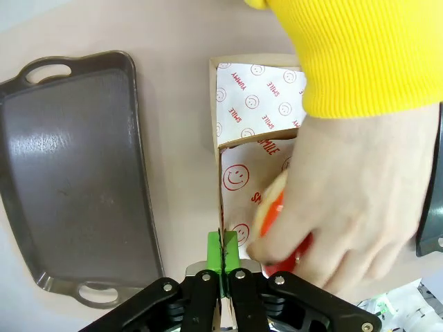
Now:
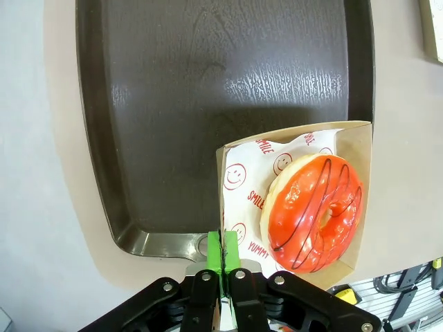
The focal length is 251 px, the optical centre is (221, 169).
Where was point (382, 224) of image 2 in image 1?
hidden
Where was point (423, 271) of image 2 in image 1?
hidden
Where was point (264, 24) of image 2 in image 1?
[81, 164]
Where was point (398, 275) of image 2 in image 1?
hidden
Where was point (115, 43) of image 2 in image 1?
[14, 172]
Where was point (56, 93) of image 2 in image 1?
out of view
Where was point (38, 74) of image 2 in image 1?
out of view
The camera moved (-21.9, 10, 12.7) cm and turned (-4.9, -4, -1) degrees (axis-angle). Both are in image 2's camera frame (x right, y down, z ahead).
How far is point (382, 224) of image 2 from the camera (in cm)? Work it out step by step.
Match in image 1: hidden, so can't triangulate
Depth by eye ≈ 28.7 cm
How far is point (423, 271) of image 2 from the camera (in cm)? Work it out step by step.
Match in image 1: hidden, so can't triangulate
Depth by eye ≈ 51.1 cm
